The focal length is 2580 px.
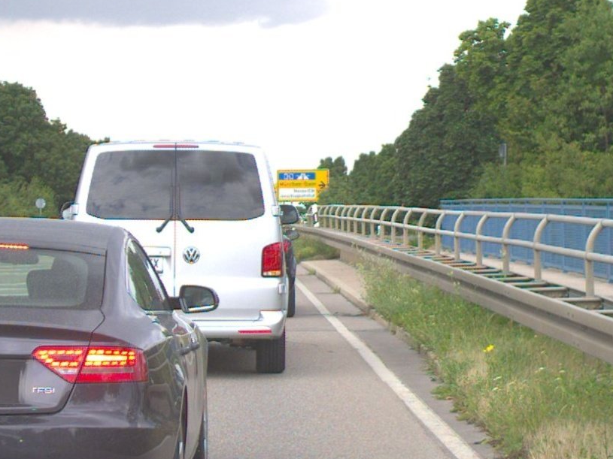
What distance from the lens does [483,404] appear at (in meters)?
17.8

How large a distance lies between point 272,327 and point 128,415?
10.9 m

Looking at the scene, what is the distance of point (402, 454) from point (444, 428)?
1669 mm

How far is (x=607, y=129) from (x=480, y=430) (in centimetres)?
4884

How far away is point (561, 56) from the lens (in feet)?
215

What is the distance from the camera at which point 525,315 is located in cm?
2195

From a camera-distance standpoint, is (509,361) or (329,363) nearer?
(509,361)

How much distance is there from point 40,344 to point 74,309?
519mm

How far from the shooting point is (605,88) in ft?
209

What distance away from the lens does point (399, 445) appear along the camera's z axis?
51.6 feet

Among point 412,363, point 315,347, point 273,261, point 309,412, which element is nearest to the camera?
point 309,412

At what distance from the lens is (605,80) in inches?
2504

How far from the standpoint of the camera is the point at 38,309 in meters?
10.4

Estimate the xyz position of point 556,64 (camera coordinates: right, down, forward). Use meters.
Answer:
(6.30, -4.12, 65.25)

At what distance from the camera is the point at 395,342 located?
2649cm

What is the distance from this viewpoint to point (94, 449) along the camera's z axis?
985 centimetres

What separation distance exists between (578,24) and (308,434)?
50.4 m

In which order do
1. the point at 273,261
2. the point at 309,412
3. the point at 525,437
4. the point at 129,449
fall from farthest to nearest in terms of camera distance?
the point at 273,261, the point at 309,412, the point at 525,437, the point at 129,449

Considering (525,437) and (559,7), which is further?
(559,7)

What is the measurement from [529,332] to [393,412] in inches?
188

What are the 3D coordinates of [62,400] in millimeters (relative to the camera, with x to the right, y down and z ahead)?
(-947, 657, 9962)

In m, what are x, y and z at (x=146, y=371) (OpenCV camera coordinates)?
(-0.63, 0.55, 10.09)
